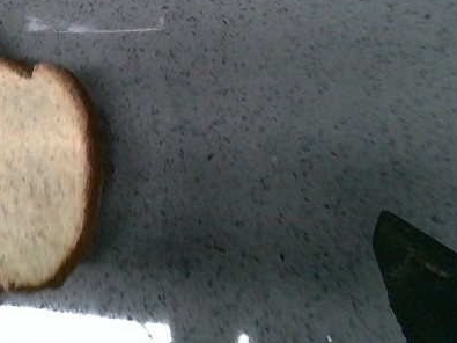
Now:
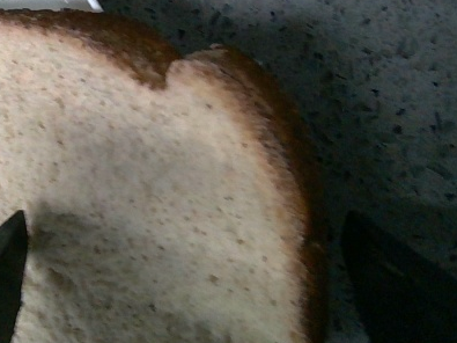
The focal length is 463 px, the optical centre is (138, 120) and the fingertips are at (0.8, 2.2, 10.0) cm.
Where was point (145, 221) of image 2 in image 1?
[20, 140]
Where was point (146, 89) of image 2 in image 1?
[22, 78]
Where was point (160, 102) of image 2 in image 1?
[28, 84]
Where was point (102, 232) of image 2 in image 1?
out of view
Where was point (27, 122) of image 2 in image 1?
out of view
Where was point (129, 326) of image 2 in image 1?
[11, 194]
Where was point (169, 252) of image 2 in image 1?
[32, 151]
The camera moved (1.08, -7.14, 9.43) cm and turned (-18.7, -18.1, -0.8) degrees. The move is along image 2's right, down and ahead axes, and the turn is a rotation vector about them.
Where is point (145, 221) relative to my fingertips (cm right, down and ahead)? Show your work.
Same point in image 1: (20, 140)
Lens distortion: small
Without the rotation = (20, 140) rotated by (18.7, 18.1, 0.8) degrees = (169, -15)
Shift in y = -15 - 221 = -236 px
Pixels from centre = -15 - 120 = -135 px
Depth = (focal length × move down - pixels from centre × move ahead) / shift = (463 × (-7.14) - (-135) × 9.43) / (-236) = (-3305.82 - (-1273.05)) / (-236) = -2032.77 / (-236) = 8.6 cm
Right of the camera = (x - centre x) × depth / focal length = (145 - 138) × 8.6 / 463 = 0.1 cm
Down from the camera = (y - centre y) × depth / focal length = (221 - 120) × 8.6 / 463 = 1.9 cm
Offset = (right, down, depth) - fingertips = (0.1, 1.9, 8.6) - (0.8, 2.2, 10.0) = (-0.7, -0.3, -1.4) cm
Is that point where the fingertips would close? maybe
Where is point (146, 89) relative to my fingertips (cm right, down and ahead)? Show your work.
Same point in image 1: (22, 78)
Lens distortion: small
Without the rotation = (22, 78) rotated by (18.7, 18.1, 0.8) degrees = (170, -83)
Shift in y = -83 - 89 = -172 px
Pixels from centre = -83 - 120 = -203 px
Depth = (focal length × move down - pixels from centre × move ahead) / shift = (463 × (-7.14) - (-203) × 9.43) / (-172) = (-3305.82 - (-1914.29)) / (-172) = -1391.53 / (-172) = 8.1 cm
Right of the camera = (x - centre x) × depth / focal length = (146 - 138) × 8.1 / 463 = 0.1 cm
Down from the camera = (y - centre y) × depth / focal length = (89 - 120) × 8.1 / 463 = -0.5 cm
Offset = (right, down, depth) - fingertips = (0.1, -0.5, 8.1) - (0.8, 2.2, 10.0) = (-0.7, -2.7, -1.9) cm
Is that point where the fingertips would close? no
